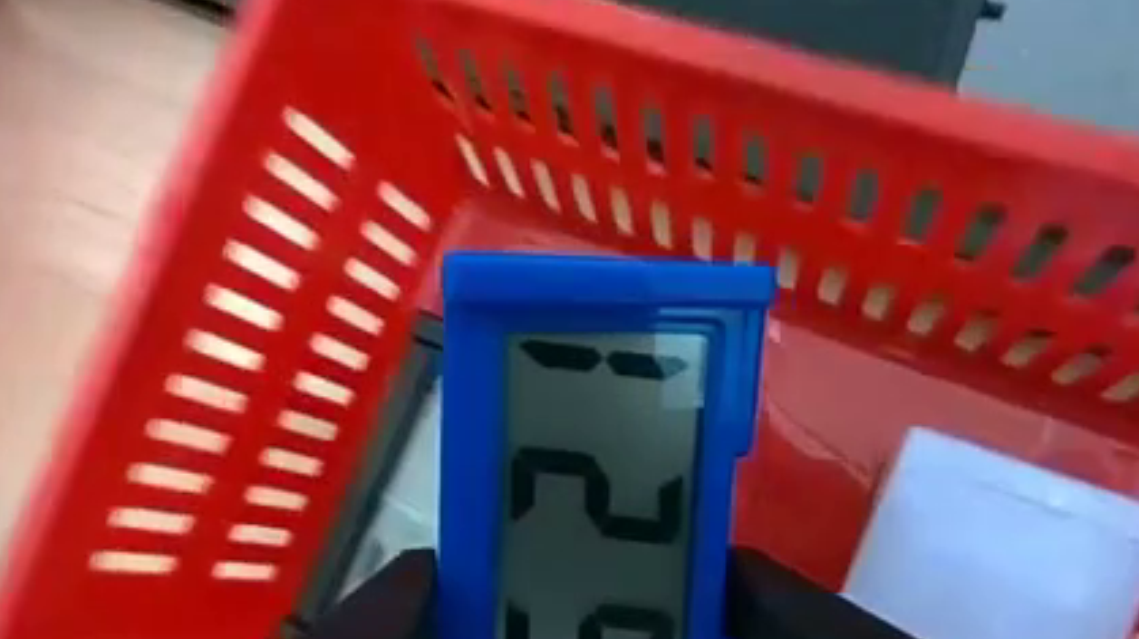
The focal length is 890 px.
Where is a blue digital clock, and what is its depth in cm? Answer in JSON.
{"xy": [602, 553], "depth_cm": 9.3}
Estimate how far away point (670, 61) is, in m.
0.098
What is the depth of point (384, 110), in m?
0.134
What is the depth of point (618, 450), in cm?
9.2
